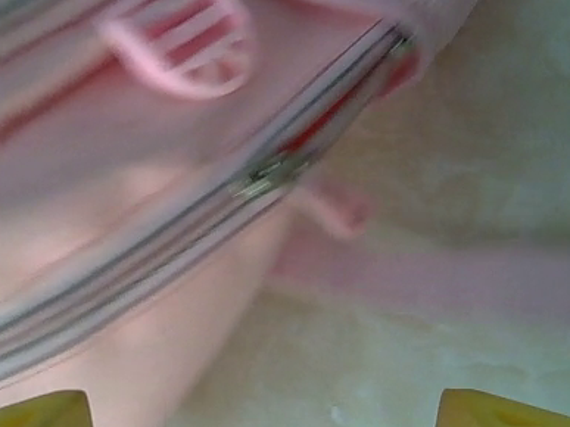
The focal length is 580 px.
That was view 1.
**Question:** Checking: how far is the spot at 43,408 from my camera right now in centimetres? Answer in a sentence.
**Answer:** Judging by eye, the spot at 43,408 is 8.1 cm from the camera.

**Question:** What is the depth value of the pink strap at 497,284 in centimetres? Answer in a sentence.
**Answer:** The pink strap at 497,284 has a depth from the camera of 21.5 cm.

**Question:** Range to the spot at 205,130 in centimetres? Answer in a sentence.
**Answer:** The spot at 205,130 appears at a camera distance of 15.3 cm.

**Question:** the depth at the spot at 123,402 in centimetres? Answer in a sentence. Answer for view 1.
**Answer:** Judging by eye, the spot at 123,402 is 17.1 cm from the camera.

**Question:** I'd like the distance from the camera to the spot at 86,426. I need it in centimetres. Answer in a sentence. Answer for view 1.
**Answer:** The spot at 86,426 lies at roughly 9.1 cm from the camera.

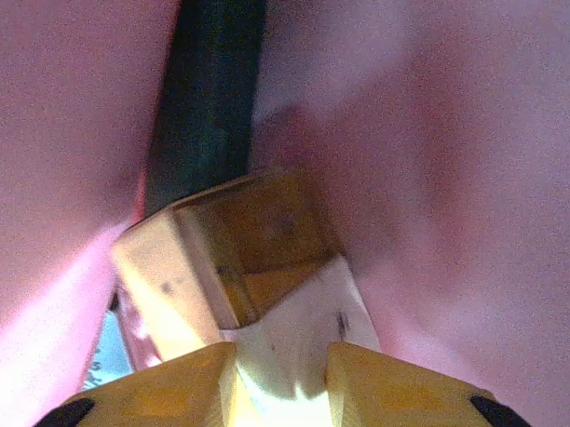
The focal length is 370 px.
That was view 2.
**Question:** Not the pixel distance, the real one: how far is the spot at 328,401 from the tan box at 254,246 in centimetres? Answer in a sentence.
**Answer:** The 3D distance between the spot at 328,401 and the tan box at 254,246 comes to 4.3 cm.

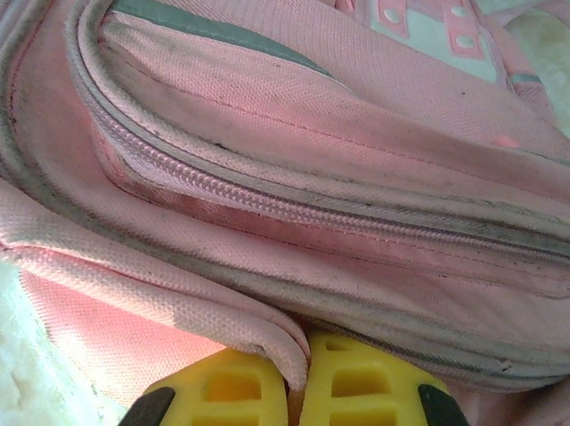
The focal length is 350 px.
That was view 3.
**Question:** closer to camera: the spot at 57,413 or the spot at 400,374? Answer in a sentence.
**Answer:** In the depth comparison of the spot at 57,413 and the spot at 400,374, the closer one is the spot at 400,374.

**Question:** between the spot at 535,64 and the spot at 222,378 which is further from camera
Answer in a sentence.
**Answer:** Looking at the spot at 535,64 and the spot at 222,378, the one further back is the spot at 535,64.

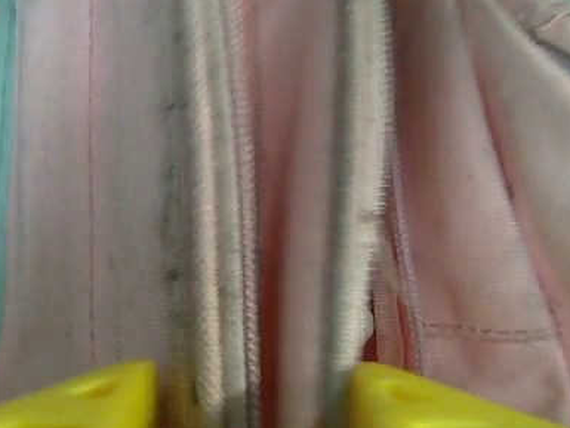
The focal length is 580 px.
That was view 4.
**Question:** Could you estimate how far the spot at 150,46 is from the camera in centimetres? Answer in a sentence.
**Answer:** From where the picture was taken, the spot at 150,46 is about 10.7 cm away.

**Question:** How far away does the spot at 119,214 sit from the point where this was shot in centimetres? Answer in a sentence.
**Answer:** From where the picture was taken, the spot at 119,214 is about 10.8 cm away.

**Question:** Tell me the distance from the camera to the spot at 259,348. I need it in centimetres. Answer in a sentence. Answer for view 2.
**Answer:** Judging by eye, the spot at 259,348 is 8.4 cm from the camera.

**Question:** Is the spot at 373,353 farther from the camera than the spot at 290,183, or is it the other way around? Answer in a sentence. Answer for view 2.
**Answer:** Checking the spot at 373,353 against the spot at 290,183, the farther from the camera turns out to be the spot at 290,183.

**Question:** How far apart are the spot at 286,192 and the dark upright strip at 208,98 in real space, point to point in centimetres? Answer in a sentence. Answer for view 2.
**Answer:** The estimated distance from the dark upright strip at 208,98 to the spot at 286,192 is 3.7 cm.

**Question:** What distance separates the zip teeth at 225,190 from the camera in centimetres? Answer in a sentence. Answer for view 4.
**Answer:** Seen from the camera, the zip teeth at 225,190 lies at a depth of 8.9 cm.

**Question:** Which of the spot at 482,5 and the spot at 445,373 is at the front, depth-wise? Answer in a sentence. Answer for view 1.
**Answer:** Between the spot at 445,373 and the spot at 482,5, the nearer to the camera turns out to be the spot at 445,373.

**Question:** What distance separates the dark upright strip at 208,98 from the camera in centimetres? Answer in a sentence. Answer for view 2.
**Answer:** The dark upright strip at 208,98 is at a depth of 11.0 cm.

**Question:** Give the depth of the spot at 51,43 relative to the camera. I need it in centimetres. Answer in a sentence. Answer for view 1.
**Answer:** Seen from the camera, the spot at 51,43 lies at a depth of 15.3 cm.

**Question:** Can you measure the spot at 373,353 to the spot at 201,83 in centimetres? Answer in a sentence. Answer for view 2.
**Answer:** Taking depth into account, the spot at 373,353 and the spot at 201,83 are 8.9 cm apart.

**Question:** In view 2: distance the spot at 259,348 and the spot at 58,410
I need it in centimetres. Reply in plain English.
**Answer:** Straight-line distance, the spot at 259,348 to the spot at 58,410: 4.1 cm.

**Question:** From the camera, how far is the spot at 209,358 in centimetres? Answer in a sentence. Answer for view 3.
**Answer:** The spot at 209,358 is at a depth of 7.5 cm.

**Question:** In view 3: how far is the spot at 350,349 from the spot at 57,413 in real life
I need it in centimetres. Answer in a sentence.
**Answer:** Between the spot at 57,413 and the spot at 350,349, the distance is 28.0 cm.

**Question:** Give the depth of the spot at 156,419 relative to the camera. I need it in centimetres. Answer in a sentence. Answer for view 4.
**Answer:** In camera coordinates, the spot at 156,419 has a depth of 8.9 cm.

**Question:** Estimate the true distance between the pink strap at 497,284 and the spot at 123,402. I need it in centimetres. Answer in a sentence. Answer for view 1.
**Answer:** In the real scene, the pink strap at 497,284 and the spot at 123,402 are separated by 13.6 cm, point to point.

